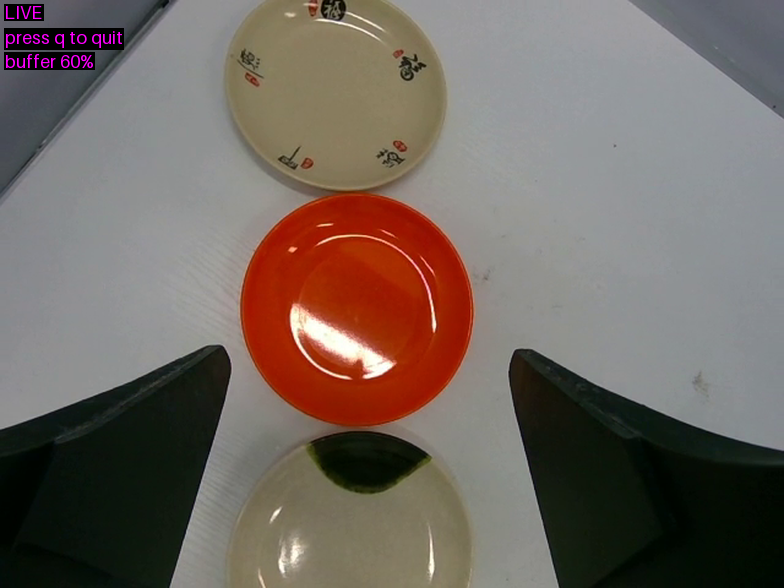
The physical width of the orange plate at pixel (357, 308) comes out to fifteen centimetres.
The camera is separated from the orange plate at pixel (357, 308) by thirty-two centimetres.
